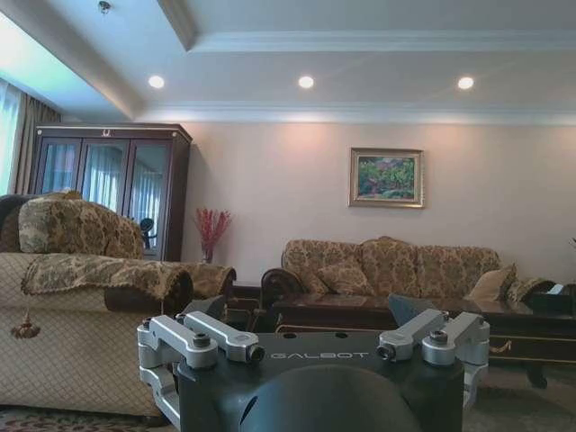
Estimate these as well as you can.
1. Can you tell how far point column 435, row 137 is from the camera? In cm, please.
366.6 cm.
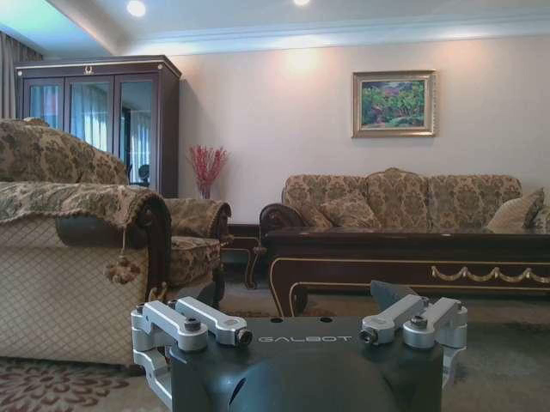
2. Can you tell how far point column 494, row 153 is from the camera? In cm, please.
303.2 cm.
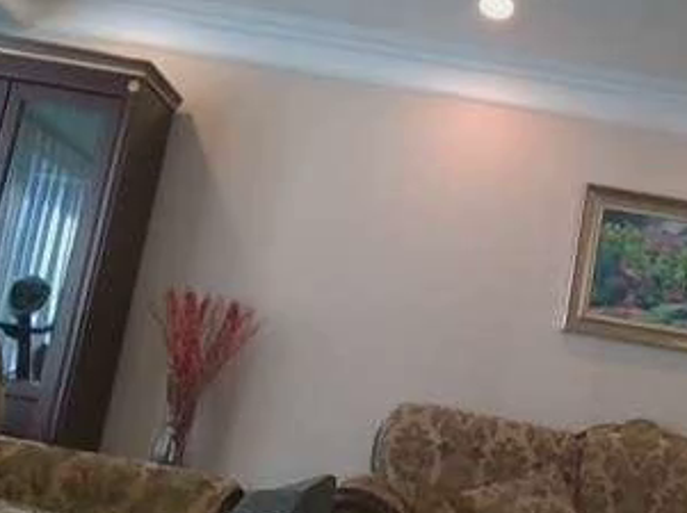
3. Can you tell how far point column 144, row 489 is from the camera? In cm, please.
221.6 cm.
